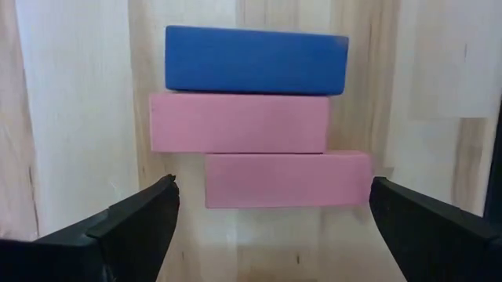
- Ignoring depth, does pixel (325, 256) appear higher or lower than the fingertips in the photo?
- lower
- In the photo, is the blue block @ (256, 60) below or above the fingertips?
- above
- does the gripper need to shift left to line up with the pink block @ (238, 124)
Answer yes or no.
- yes
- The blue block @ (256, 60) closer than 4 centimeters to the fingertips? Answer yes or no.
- no
